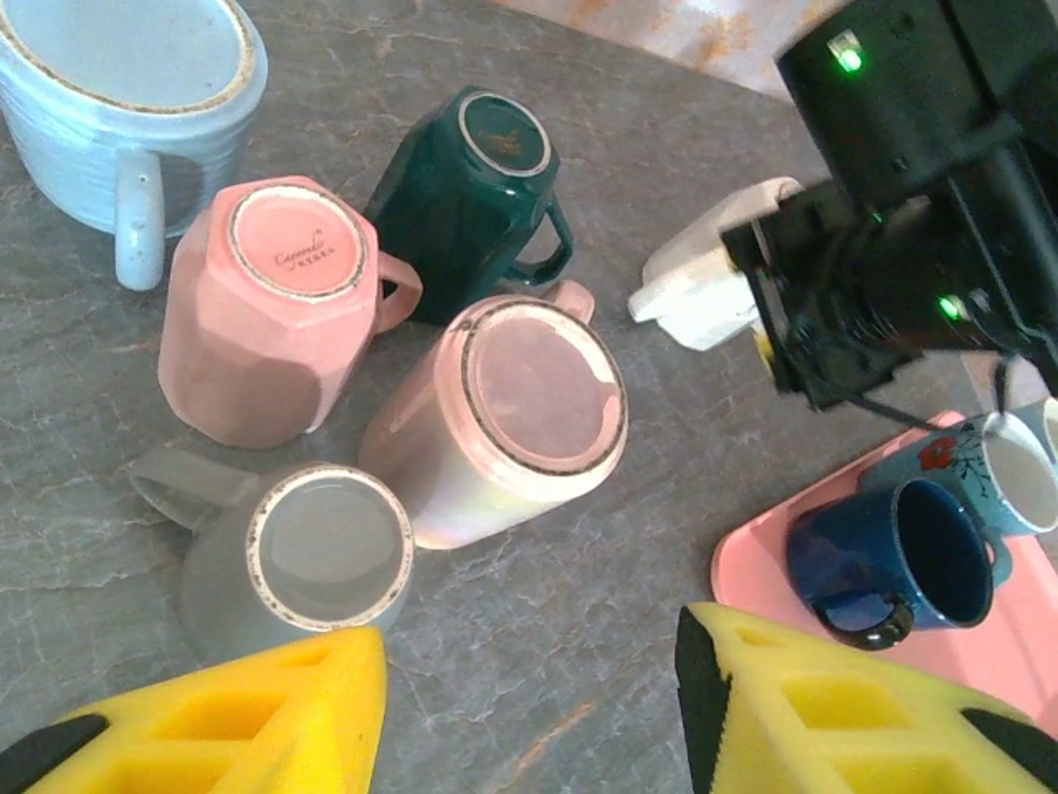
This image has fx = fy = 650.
larger camera distance the upside-down grey mug near x=314, y=554 or the upright light blue mug near x=124, y=83	The upright light blue mug.
estimated width of the pink faceted mug near x=273, y=296	7.6 centimetres.
spatial distance the iridescent pink mug near x=513, y=414 to the dark green mug near x=480, y=182	11.2 centimetres.
the dark blue mug near x=901, y=563 distance from lens	35.7 centimetres.
